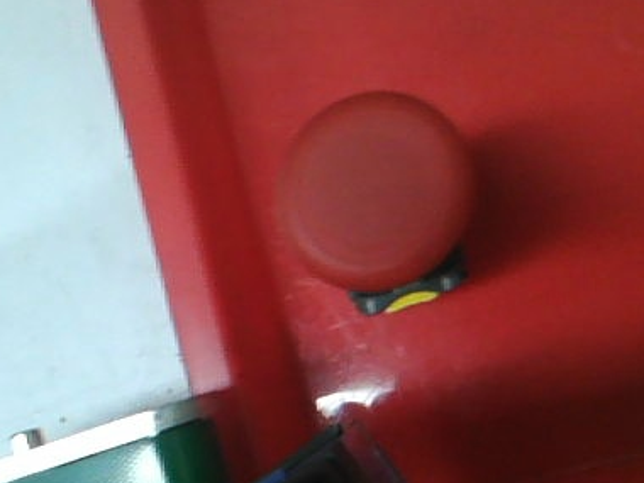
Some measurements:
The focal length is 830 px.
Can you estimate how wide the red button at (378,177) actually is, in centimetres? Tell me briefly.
A gripper closing on the red button at (378,177) needs an opening of about 3.7 centimetres.

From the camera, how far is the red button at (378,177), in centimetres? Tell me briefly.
In this image, the depth of the red button at (378,177) is roughly 15.9 centimetres.

